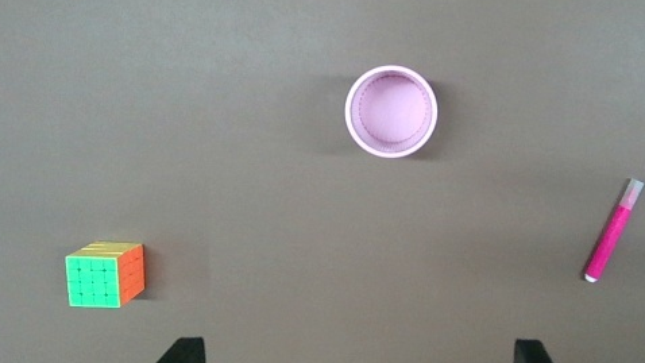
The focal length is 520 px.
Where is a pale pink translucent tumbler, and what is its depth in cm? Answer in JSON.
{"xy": [390, 114], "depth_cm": 60.3}
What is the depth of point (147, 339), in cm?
66.2
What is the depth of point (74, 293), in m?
0.593
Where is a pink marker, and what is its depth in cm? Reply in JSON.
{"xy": [621, 216], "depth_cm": 61.6}
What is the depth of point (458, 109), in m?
0.609
